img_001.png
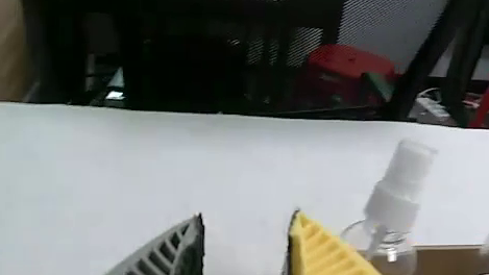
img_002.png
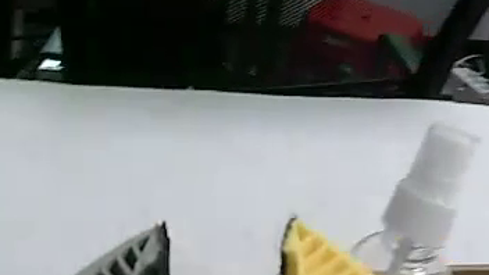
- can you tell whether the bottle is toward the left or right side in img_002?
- right
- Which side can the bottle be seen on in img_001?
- right
